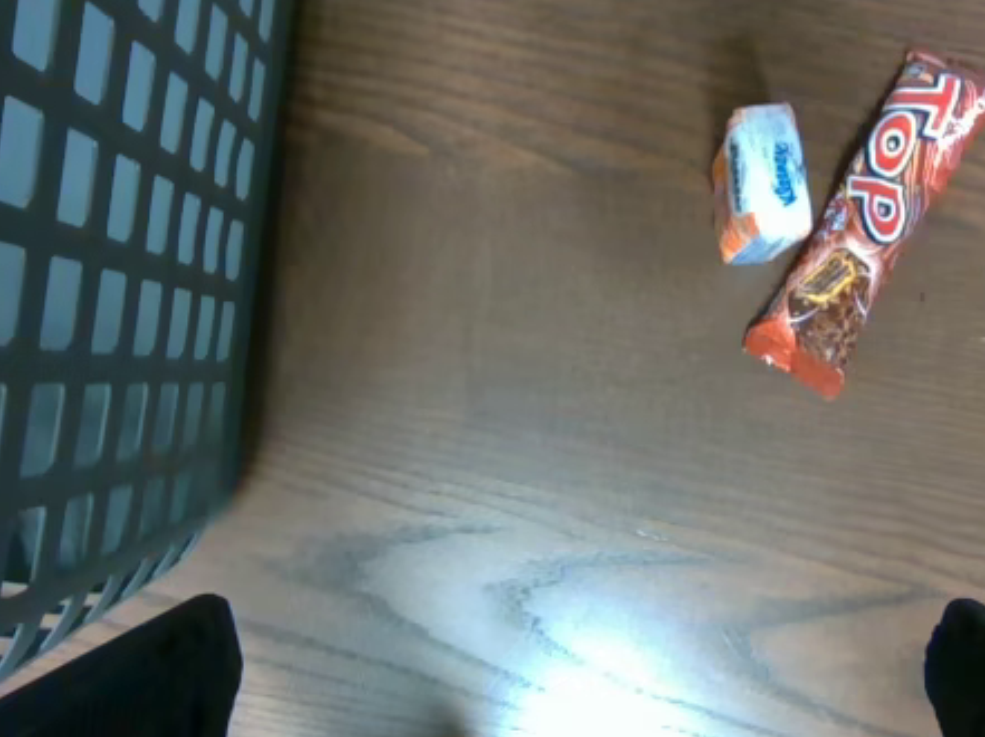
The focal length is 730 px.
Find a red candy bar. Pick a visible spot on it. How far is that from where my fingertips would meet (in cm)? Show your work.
Where the fingertips would meet: at (571, 640), depth: about 9.5 cm
Red candy bar: at (802, 336), depth: about 34.0 cm
Ahead = object depth - fingertip depth = 34.0 - 9.5 = 24.5 cm
Right of the fingertips: about 10.6 cm
Down from the fingertips: about -5.6 cm
Straight-line distance = sqrt(ahead^2 + right^2 + down^2) = sqrt(24.5^2 + 10.6^2 + (-5.6)^2) = 27.3 cm
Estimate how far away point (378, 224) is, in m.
0.369
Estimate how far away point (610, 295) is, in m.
0.364
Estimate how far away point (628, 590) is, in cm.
36.2
